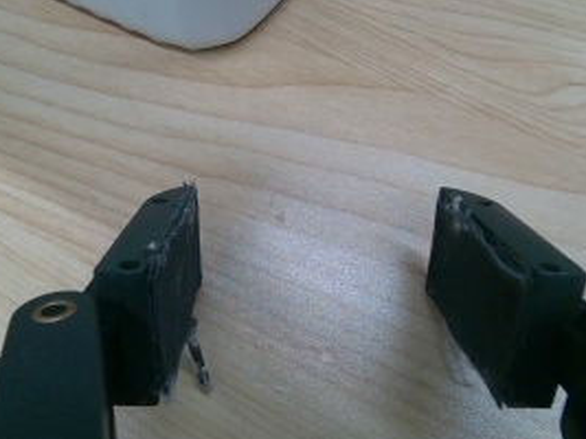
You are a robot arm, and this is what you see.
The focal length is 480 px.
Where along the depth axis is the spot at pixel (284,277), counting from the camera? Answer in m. Approx. 0.109 m.
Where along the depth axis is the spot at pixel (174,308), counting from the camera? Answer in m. Approx. 0.077 m.
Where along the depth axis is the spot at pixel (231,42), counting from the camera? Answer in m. Approx. 0.144 m.
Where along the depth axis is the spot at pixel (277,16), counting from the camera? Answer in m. Approx. 0.151 m.
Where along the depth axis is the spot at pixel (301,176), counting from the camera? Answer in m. Approx. 0.122 m.
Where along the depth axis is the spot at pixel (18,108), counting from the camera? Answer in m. Approx. 0.130 m.
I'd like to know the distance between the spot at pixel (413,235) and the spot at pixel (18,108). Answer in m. Approx. 0.112 m.
